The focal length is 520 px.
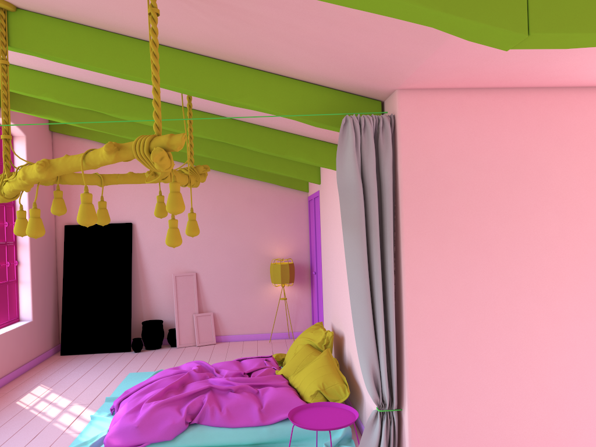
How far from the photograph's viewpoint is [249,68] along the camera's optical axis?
12.1 ft

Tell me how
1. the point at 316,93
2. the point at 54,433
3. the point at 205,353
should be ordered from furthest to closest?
the point at 205,353 > the point at 54,433 > the point at 316,93

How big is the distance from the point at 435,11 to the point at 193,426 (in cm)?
428

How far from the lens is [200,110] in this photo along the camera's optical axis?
5.64 meters

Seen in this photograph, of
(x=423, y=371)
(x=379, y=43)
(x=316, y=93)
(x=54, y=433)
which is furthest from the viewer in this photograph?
(x=54, y=433)

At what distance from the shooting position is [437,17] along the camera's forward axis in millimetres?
1748

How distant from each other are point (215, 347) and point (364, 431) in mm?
5654

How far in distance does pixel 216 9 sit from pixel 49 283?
736cm

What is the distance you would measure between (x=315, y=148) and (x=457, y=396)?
3.16 m

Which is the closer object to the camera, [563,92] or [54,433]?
[563,92]

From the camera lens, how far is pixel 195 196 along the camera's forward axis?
928 centimetres

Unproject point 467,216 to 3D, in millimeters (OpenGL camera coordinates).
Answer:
(1136, 89, -3468)

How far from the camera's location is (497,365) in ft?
11.4

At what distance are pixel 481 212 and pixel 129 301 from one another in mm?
6950

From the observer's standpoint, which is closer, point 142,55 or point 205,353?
point 142,55

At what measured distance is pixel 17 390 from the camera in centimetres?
682

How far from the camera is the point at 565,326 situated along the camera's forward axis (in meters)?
3.53

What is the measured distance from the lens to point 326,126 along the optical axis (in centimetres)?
375

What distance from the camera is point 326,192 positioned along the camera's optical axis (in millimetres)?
6968

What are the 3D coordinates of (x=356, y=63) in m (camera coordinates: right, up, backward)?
(0.35, 1.01, -3.12)

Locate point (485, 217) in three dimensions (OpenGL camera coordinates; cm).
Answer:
(127, 8, -348)

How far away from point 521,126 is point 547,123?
0.19 m

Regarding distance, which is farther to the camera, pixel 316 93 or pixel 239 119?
pixel 239 119
